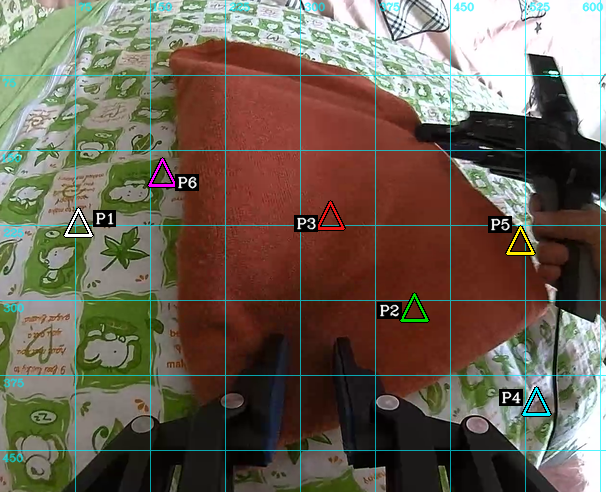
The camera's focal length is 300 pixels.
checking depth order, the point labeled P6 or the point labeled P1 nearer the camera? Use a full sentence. In the comparison between the point labeled P6 and the point labeled P1, the closer to the camera is the point labeled P1.
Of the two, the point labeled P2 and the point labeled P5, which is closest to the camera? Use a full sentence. Of the point labeled P5 and the point labeled P2, the one nearer the lens is the point labeled P2.
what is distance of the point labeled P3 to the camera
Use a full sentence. Along the camera's viewing axis, the point labeled P3 is 15.1 cm out.
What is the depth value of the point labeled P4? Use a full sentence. From the look of it, the point labeled P4 is 15.9 cm from the camera.
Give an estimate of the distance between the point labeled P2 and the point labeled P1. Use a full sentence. The vector from the point labeled P2 to the point labeled P1 has a length of 18.9 cm.
